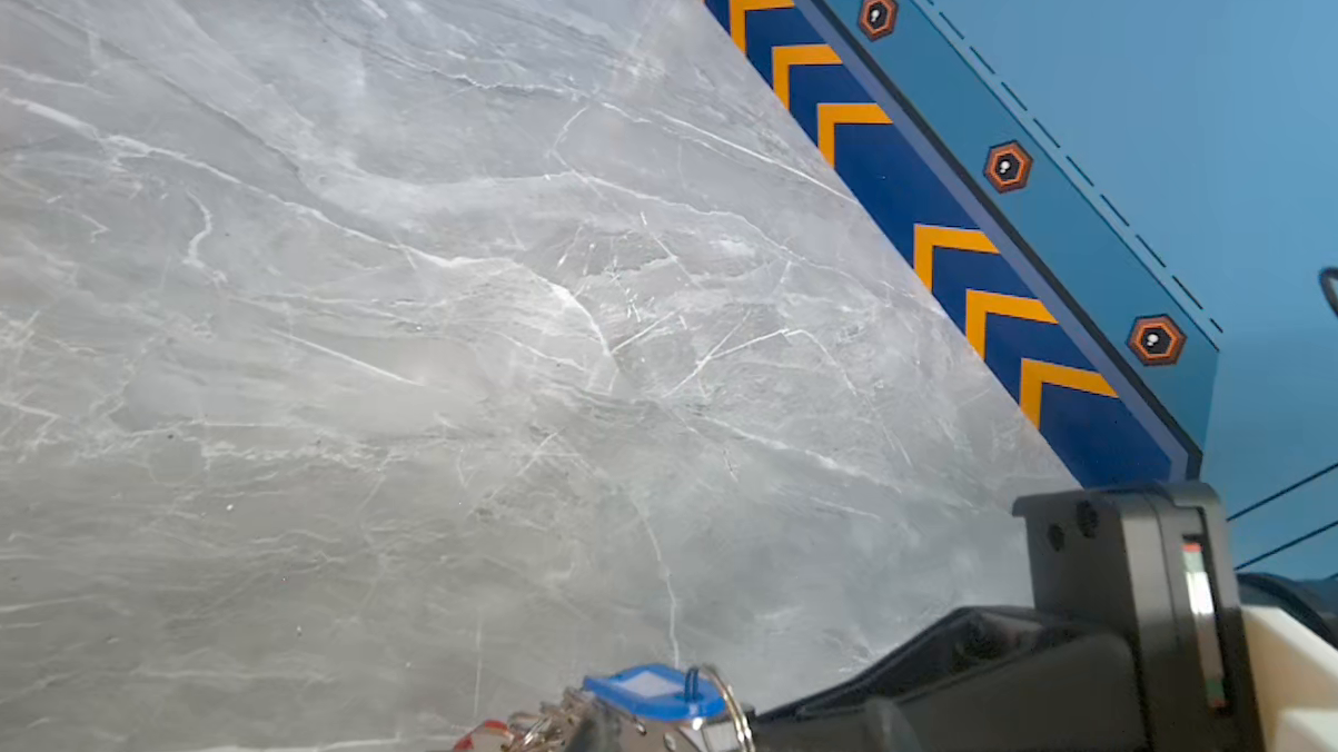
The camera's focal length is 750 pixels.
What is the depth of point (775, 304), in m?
0.559
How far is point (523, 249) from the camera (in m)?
0.448
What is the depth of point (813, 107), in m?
0.821
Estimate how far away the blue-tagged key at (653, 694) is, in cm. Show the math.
Physical size ≈ 2.9 cm
Opposite edges: (592, 694), (719, 694)
Size in pixels = 719 − 592 = 127 px
Distance = focal length × physical size / size in pixels = 750 × 2.9 / 127 = 17.1 cm
